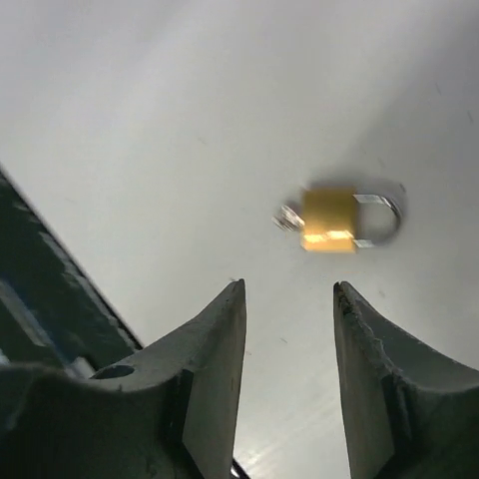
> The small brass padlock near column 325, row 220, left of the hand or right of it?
right
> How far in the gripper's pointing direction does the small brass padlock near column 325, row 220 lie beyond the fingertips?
roughly 83 mm
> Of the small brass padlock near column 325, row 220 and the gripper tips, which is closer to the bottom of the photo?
the gripper tips
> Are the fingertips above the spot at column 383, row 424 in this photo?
yes
